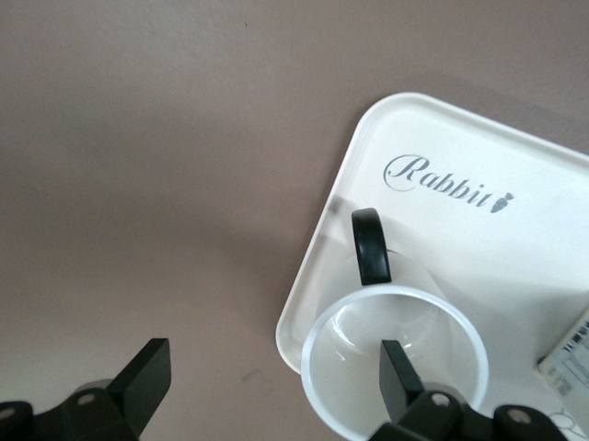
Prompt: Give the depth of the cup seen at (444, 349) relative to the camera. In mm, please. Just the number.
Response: 240

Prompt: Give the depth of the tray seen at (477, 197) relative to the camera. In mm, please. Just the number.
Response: 245

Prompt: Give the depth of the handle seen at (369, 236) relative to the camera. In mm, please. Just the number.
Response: 187

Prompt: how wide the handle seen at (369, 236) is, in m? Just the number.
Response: 0.015

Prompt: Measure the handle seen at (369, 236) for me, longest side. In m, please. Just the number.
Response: 0.041

